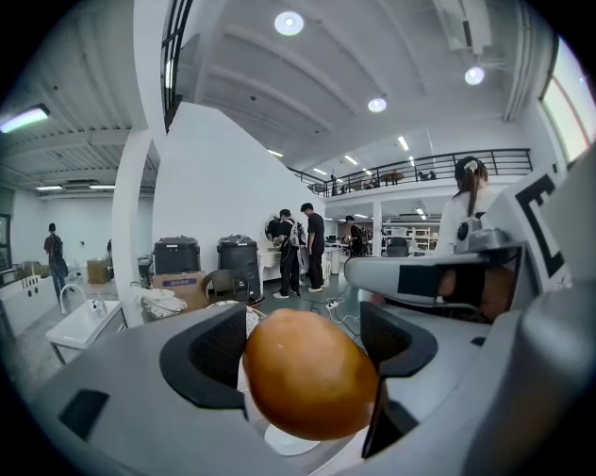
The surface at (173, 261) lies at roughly 1345 mm from the camera.
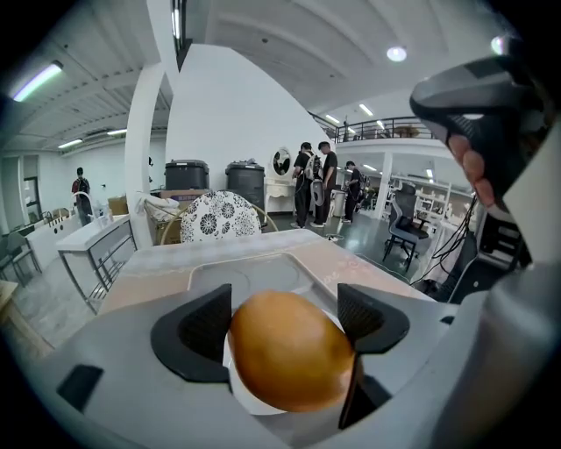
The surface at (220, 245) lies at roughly 362 mm from the camera.
